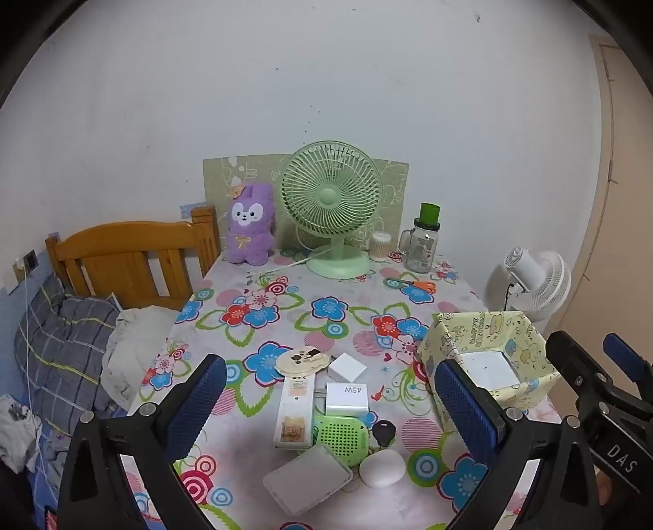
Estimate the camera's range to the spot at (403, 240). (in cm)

75.3 centimetres

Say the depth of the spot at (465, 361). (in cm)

37.7 centimetres

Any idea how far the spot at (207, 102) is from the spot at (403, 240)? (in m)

0.725 metres

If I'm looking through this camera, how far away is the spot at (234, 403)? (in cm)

30.9 centimetres

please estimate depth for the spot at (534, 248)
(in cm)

80.1 centimetres

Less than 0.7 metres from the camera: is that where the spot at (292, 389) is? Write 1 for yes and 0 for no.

1

